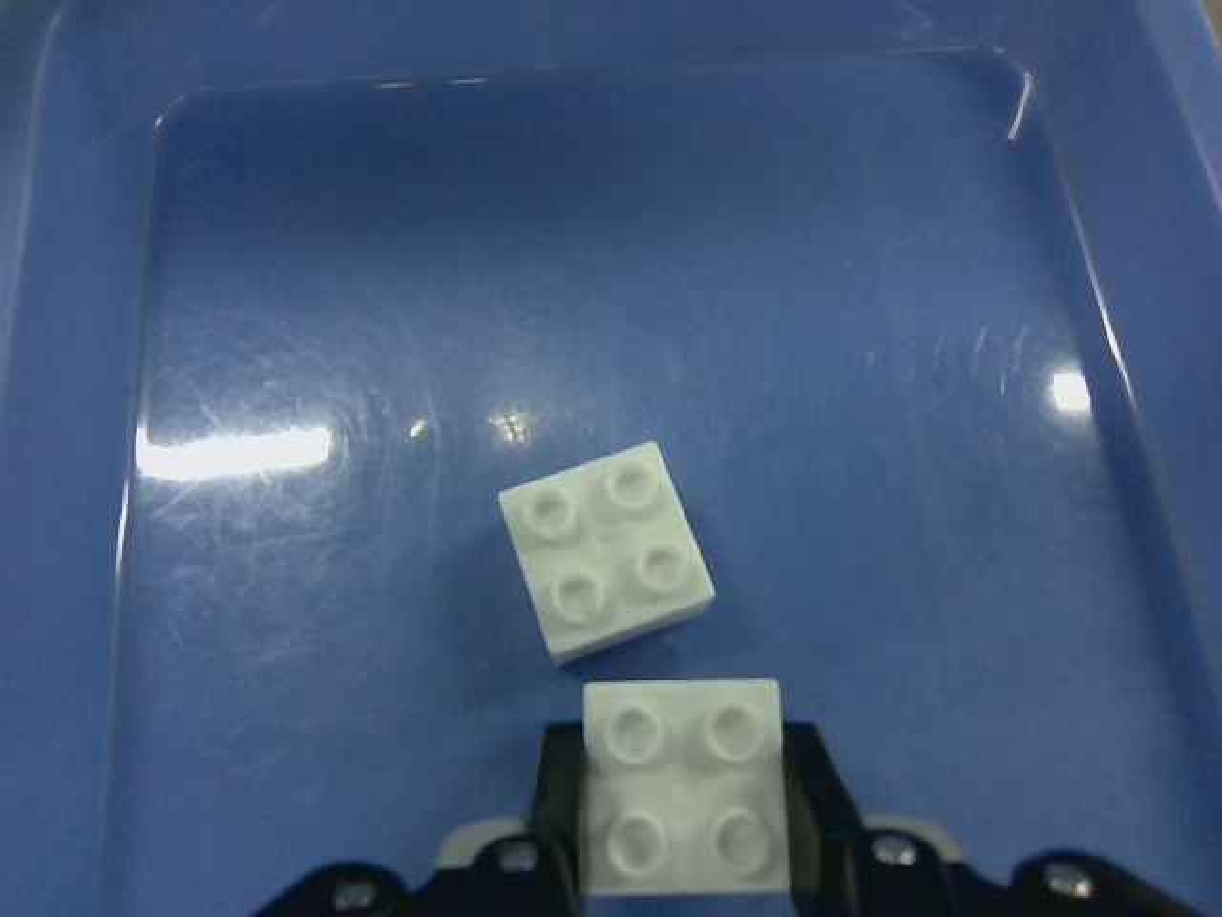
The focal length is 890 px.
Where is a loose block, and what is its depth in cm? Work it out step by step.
Pixel: (606, 551)
Edges: (575, 466), (637, 635)
Apparent size = √((637 - 575)² + (635 - 466)²) = 180 px
Physical size ≈ 3.4 cm
Depth = focal length × physical size / apparent size = 890 × 3.4 / 180 = 16.8 cm
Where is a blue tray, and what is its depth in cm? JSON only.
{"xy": [342, 228], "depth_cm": 20.9}
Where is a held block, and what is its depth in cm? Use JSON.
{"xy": [684, 784], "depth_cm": 14.3}
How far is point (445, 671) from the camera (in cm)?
17.6
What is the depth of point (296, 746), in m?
0.171
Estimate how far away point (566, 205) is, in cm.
21.2
